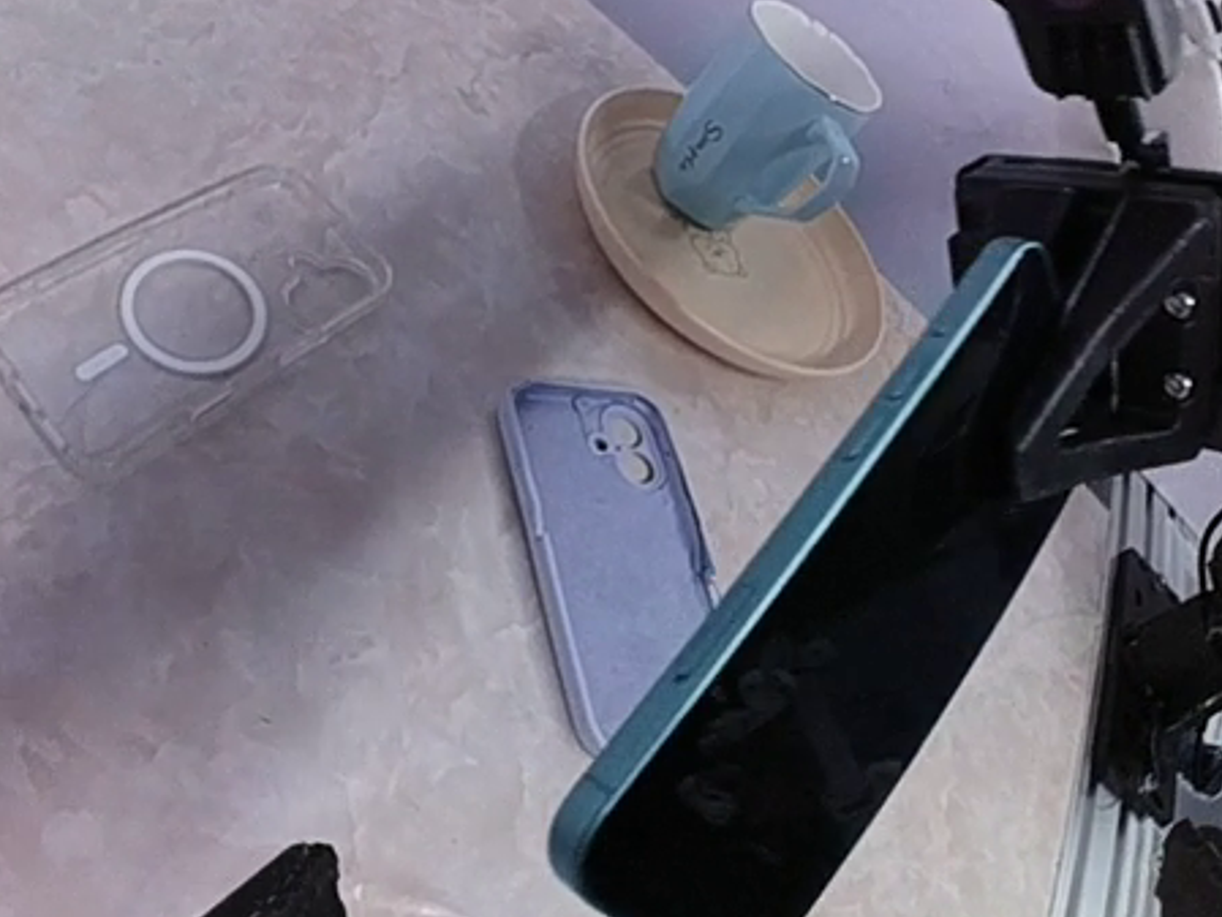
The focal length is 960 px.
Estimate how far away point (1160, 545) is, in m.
0.677
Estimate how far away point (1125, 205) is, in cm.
20.6
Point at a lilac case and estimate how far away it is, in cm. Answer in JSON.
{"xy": [613, 531], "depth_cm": 36.5}
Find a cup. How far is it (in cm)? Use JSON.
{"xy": [757, 137], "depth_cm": 45.2}
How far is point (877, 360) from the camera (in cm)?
56.1
